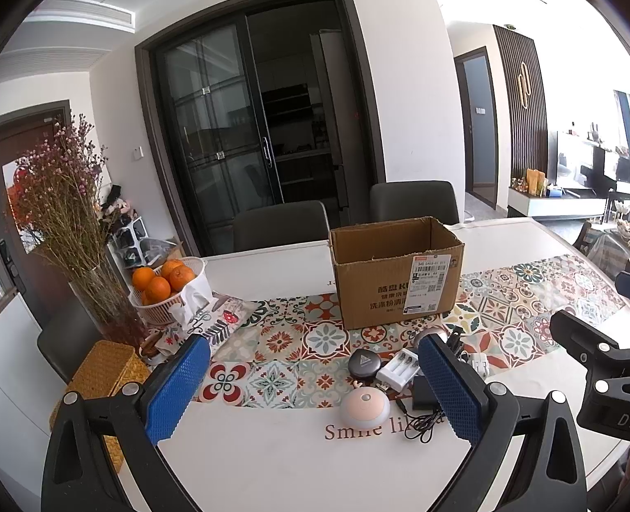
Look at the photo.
**Question:** Give the depth of the round peach-coloured night light @ 365,408 relative to the camera.
**Answer:** 297 mm.

**Question:** distance from the white table @ 276,458 to the round peach-coloured night light @ 365,408?
**Answer:** 149 mm.

**Question:** Determine the distance from the dark round case @ 363,362 to the surface at 295,137.
**Answer:** 3556 mm.

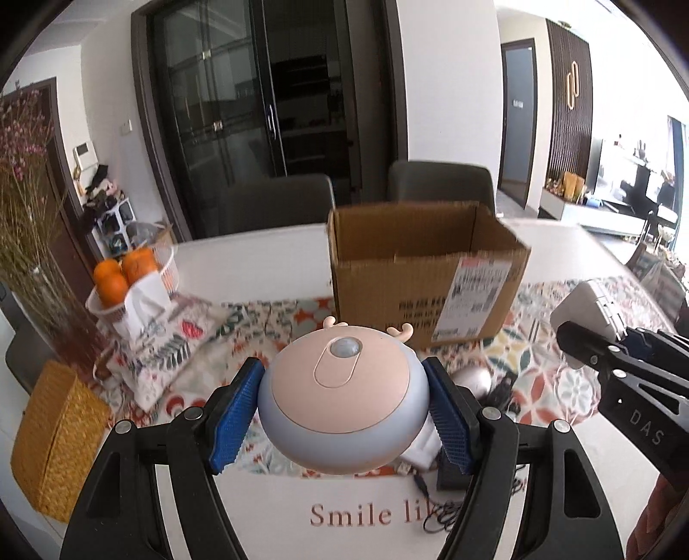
**Question:** Give the depth of the round pink-and-blue night light @ 342,399 relative to the camera.
**Answer:** 85 mm.

**Question:** distance from the tabletop @ 276,254 to the round pink-and-blue night light @ 342,399?
**Answer:** 544 mm.

**Question:** Determine the distance from the surface at 129,352 to the surface at 315,456.
**Answer:** 385 mm.

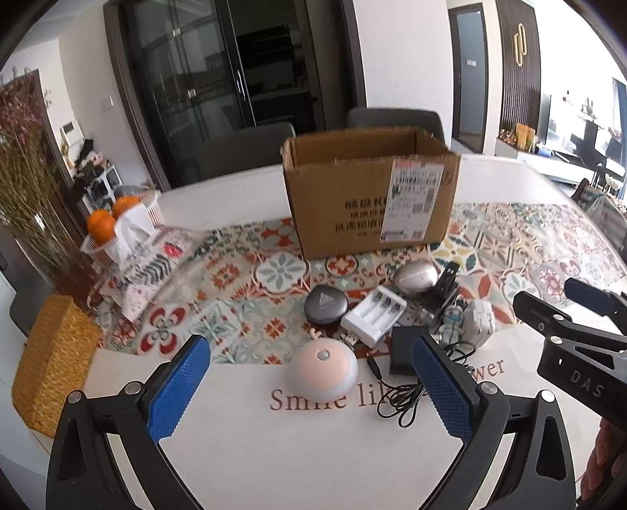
**Question:** Give the depth of the surface at 208,434 relative to the camera.
**Answer:** 202 mm.

**Question:** distance from the box @ 369,200 to the surface at 510,352?
**Answer:** 275 mm.

**Question:** Determine the distance from the surface at 175,113 to the pink dome @ 322,370.
**Answer:** 1840 mm.

